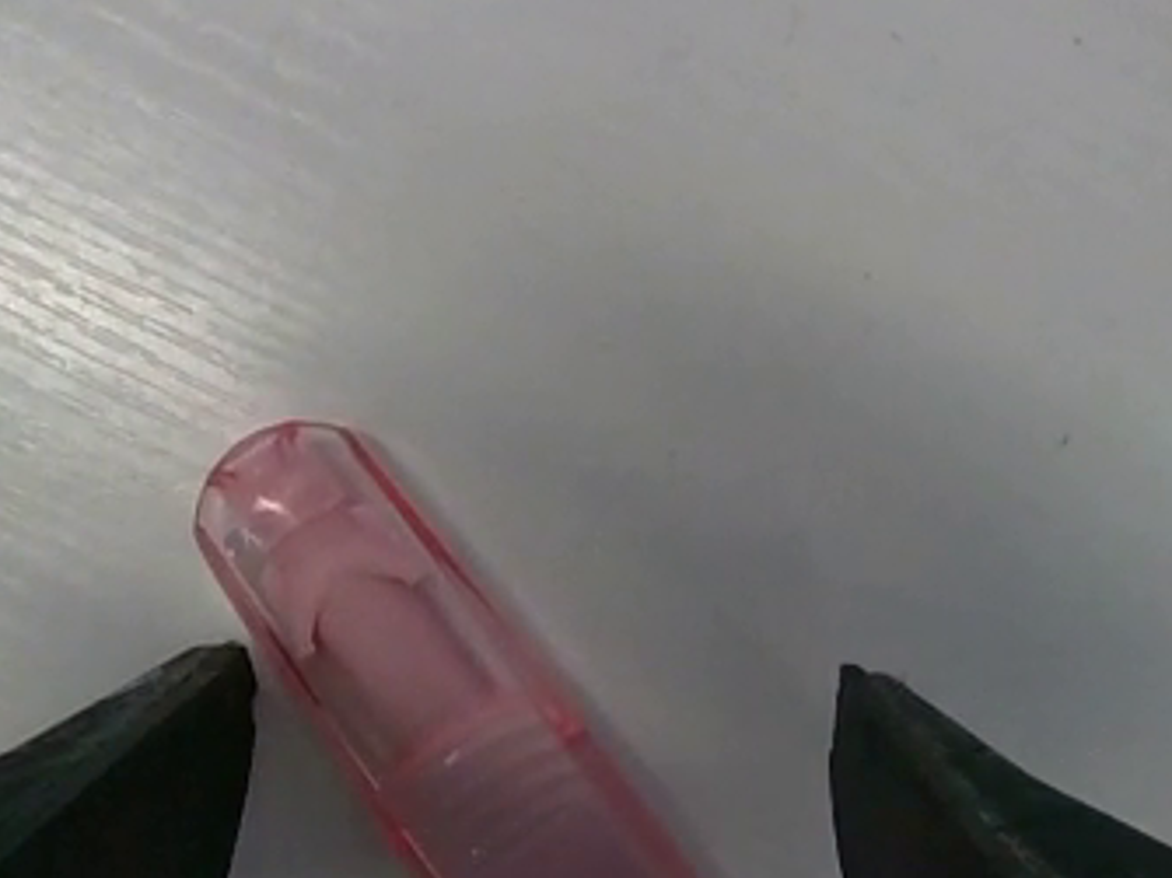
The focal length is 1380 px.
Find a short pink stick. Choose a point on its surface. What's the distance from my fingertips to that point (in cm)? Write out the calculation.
Where the fingertips would meet: pixel (528, 695), depth ≈ 14.9 cm
Short pink stick: pixel (481, 774), depth ≈ 14.3 cm
Forward = object depth - fingertip depth = 14.3 - 14.9 = -0.6 cm
Right of the fingertips ≈ -0.5 cm
Down from the fingertips ≈ 0.8 cm
Distance = sqrt(forward^2 + right^2 + down^2) = sqrt((-0.6)^2 + (-0.5)^2 + 0.8^2) = 1.1 cm
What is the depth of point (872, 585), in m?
0.157
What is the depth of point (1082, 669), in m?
0.162
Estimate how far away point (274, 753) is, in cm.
15.0
